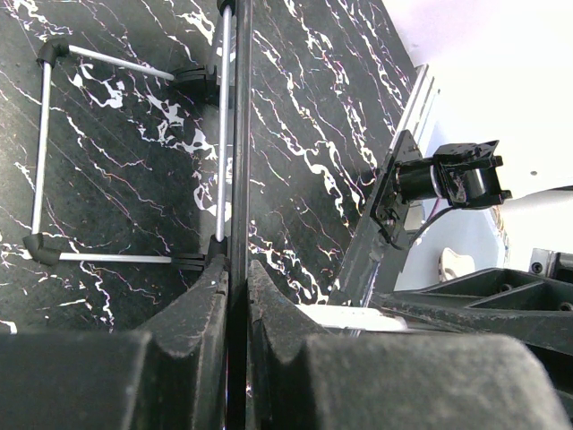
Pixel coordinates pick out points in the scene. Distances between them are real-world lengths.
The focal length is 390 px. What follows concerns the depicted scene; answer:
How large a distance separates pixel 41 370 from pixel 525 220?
3.837 ft

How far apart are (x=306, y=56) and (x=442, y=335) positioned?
0.498 metres

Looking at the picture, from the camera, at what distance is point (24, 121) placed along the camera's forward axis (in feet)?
0.785

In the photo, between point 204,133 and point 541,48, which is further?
point 541,48

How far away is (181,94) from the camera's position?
13.31 inches

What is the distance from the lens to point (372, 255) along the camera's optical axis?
0.551m

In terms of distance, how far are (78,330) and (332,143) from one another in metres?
0.370

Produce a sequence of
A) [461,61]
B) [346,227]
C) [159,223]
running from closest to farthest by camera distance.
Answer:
[159,223] < [346,227] < [461,61]

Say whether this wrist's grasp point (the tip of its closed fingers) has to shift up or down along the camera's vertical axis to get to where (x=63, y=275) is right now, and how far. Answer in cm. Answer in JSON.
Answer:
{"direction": "down", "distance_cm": 2.2}

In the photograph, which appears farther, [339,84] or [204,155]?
[339,84]

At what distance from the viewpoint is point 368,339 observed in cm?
3.4

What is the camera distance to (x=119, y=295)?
275mm

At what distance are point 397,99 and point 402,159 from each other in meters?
0.113

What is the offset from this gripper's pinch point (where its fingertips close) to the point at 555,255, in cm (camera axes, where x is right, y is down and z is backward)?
(15.5, 0.2, -6.3)

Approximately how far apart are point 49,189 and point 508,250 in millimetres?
1082

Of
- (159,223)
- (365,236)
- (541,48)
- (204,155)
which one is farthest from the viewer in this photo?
(541,48)

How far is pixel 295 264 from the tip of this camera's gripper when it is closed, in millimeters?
283

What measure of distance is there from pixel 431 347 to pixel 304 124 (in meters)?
0.452

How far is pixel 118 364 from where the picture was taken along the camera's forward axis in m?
0.030

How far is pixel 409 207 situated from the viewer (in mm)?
639

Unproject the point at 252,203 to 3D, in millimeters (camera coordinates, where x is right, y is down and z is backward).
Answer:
(-35, -11, -389)

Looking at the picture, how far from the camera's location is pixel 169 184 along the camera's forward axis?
31.9 centimetres

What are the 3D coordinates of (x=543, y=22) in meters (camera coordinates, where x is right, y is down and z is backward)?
(0.401, -0.302, -0.653)

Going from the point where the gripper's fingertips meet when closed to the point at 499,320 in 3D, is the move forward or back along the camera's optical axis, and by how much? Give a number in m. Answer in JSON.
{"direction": "forward", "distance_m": 0.020}

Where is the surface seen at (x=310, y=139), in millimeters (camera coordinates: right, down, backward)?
(27, -91, -475)

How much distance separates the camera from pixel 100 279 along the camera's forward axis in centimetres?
26.6

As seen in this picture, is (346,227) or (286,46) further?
(346,227)
